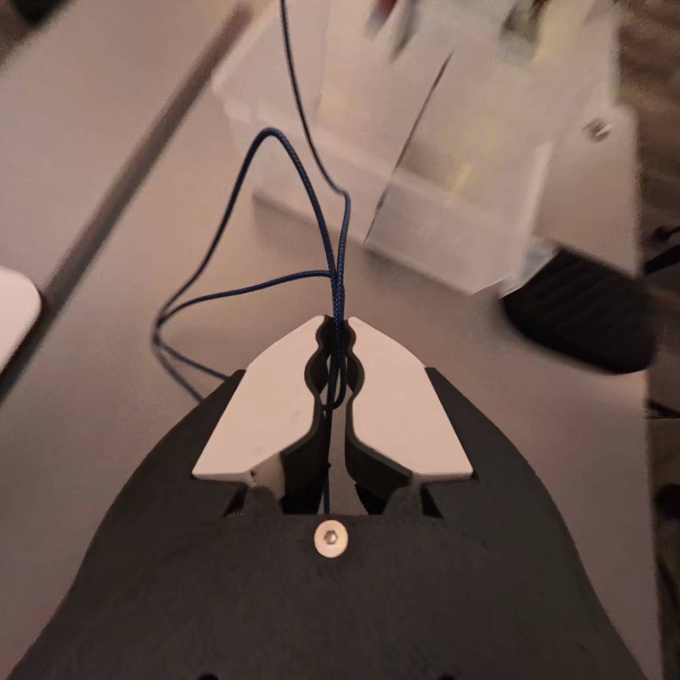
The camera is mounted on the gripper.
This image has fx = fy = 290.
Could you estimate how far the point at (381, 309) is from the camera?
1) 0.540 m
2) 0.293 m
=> 2
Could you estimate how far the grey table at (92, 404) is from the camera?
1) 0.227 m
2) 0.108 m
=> 1
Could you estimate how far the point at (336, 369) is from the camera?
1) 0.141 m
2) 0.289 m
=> 1
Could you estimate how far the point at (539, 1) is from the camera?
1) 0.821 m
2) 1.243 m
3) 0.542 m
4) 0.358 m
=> 3
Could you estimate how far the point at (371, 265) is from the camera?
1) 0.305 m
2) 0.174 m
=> 1
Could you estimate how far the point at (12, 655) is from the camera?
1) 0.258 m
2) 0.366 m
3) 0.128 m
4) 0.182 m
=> 4
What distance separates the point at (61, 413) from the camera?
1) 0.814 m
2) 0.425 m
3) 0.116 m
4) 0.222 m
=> 4
